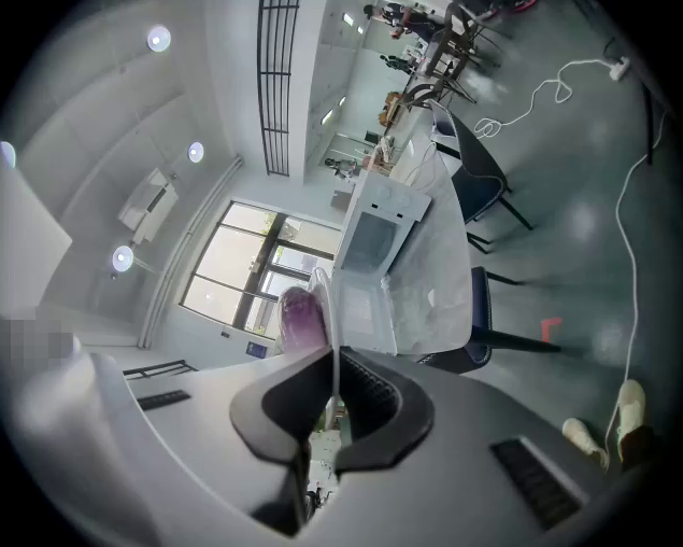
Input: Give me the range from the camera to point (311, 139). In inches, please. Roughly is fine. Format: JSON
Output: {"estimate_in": 136}
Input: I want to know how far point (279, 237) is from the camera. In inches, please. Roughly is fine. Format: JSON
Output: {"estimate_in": 163}
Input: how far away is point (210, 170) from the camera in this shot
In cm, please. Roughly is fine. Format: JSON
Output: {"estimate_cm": 362}
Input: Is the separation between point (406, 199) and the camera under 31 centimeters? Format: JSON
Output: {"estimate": false}
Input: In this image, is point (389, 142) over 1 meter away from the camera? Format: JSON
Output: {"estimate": true}
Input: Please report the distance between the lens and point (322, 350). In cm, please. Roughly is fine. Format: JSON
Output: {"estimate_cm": 10}
